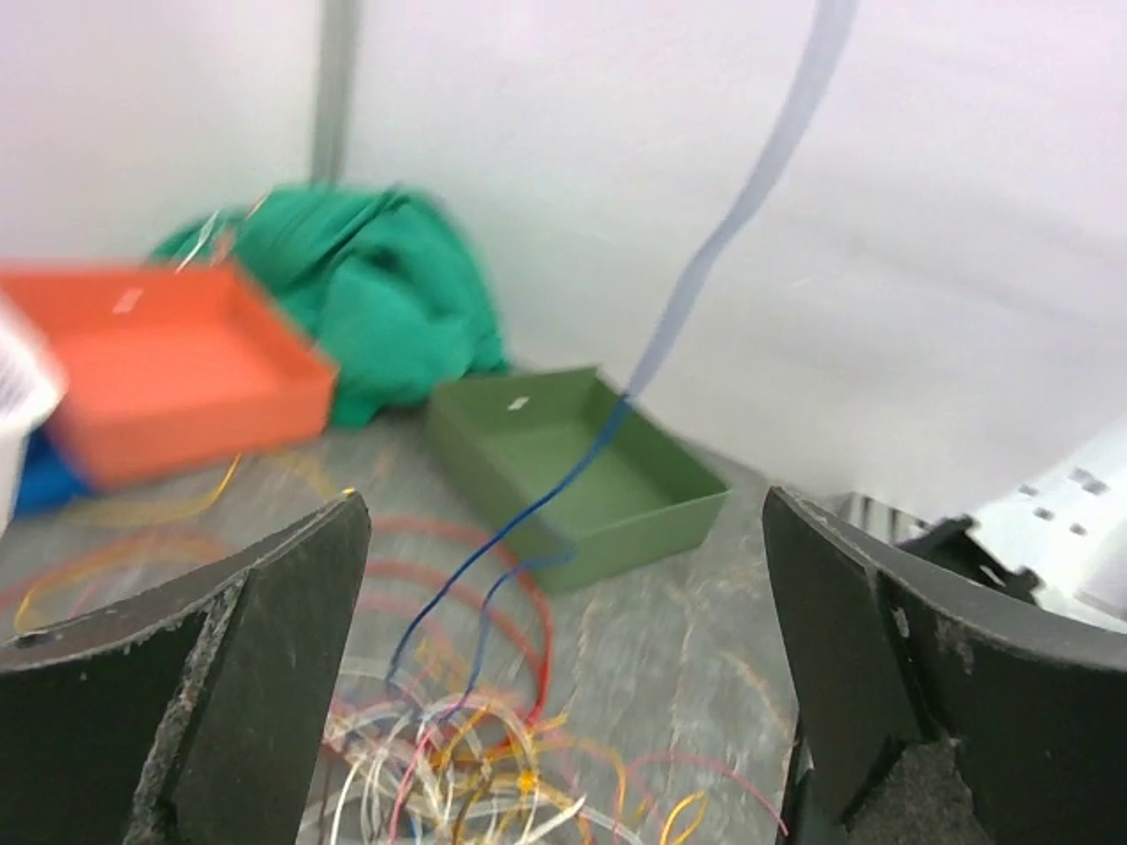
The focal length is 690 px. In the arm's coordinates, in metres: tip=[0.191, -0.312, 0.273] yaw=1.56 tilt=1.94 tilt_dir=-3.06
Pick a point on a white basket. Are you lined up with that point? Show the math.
White basket: at (32, 386)
Where the gripper would land if lowered straight down: below the image
Offset right in the image ≈ -0.254 m
Offset up in the image ≈ 0.195 m
Image right, in the arm's axes = (cos(yaw), sin(yaw)) = (cos(1.56), sin(1.56)) = (0.011, 1.000)
Image up, in the arm's axes = (-sin(yaw), cos(yaw)) = (-1.000, 0.011)
Move = offset right × image right + offset up × image up = -0.254 × (0.011, 1.000) + 0.195 × (-1.000, 0.011) = (-0.198, -0.252) m
New position = tip + move = (0.191, -0.312) + (-0.198, -0.252) = (-0.007, -0.564) m
Distance to move = √((-0.198)² + (-0.252)²) = 0.320 m
Lined up (within 0.02 m)? 0.320 ≥ 0.02, so no
